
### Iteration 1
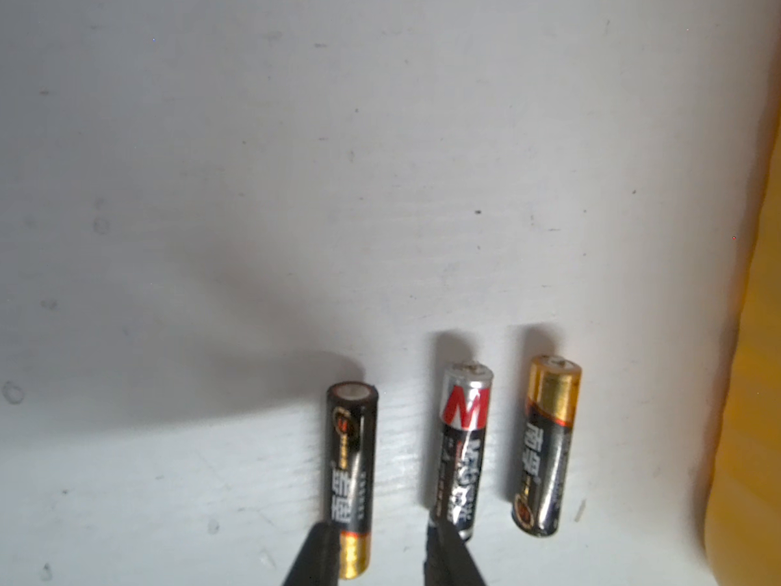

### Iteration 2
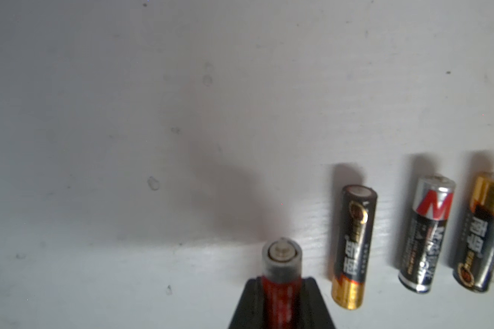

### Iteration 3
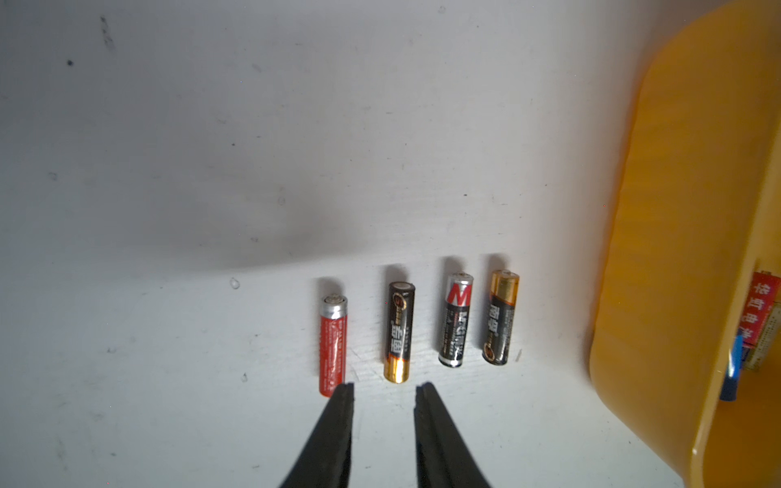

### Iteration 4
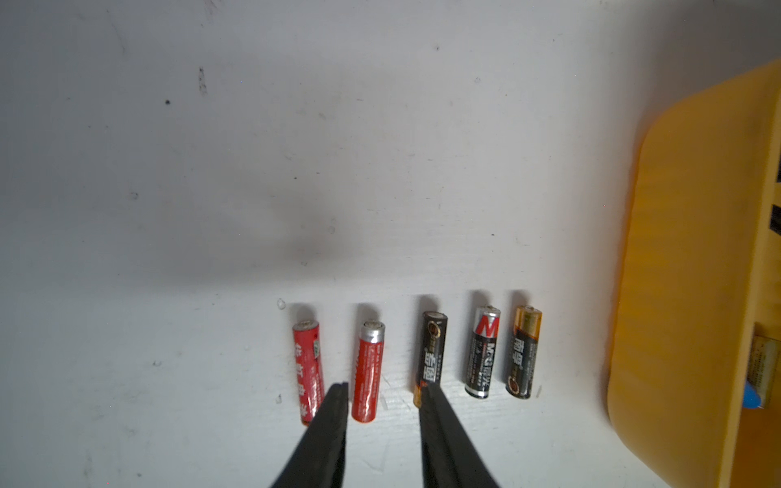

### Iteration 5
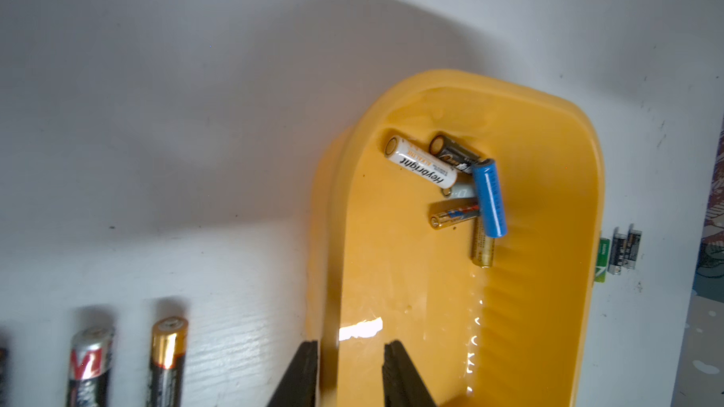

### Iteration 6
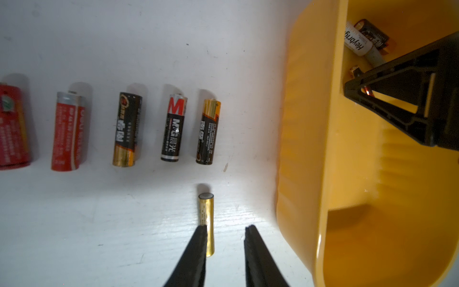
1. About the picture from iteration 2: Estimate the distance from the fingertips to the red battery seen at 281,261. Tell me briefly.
I'd put it at 2.2 cm.
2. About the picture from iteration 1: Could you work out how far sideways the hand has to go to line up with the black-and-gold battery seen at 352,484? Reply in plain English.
For the black-and-gold battery seen at 352,484: 0.9 cm to the left.
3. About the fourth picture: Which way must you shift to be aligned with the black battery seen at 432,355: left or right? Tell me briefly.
right
